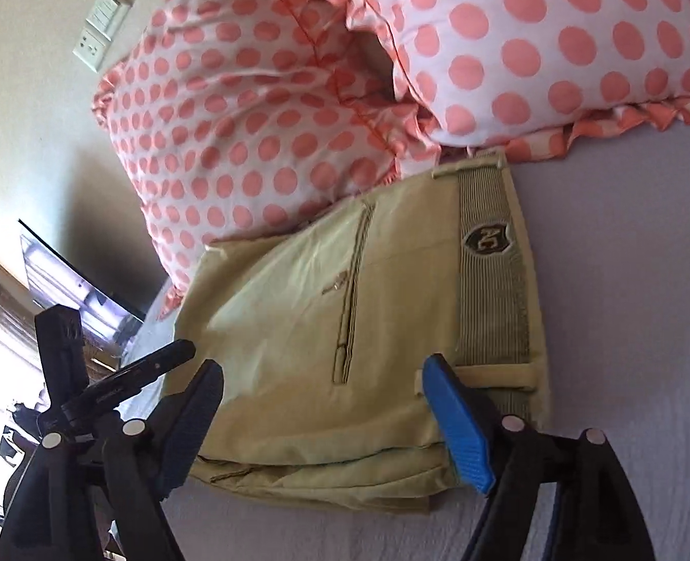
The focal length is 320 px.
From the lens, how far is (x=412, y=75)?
0.227m

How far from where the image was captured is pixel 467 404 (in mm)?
83

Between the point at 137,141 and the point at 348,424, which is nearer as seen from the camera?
the point at 348,424

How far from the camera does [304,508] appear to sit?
5.75 inches

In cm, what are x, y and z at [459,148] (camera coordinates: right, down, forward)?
(9.8, -11.1, 24.0)

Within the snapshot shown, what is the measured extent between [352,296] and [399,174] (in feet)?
0.498

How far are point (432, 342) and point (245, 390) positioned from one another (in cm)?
13.4

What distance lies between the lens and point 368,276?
18.0cm

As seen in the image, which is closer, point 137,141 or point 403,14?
point 403,14

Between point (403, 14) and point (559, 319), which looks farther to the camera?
point (403, 14)

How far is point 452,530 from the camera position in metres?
0.100

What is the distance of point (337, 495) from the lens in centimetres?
12.2

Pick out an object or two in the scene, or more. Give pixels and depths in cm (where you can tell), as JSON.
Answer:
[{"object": "pants", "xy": [303, 335], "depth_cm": 19.5}, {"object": "switch plate", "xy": [100, 24]}, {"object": "dark badge", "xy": [484, 240], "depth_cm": 15.2}]

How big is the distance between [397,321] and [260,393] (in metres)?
0.101

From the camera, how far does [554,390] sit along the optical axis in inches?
4.49

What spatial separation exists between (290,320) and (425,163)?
0.168 metres

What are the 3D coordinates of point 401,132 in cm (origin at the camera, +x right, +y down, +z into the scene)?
(5.8, -14.4, 28.3)

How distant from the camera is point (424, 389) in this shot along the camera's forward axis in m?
0.111
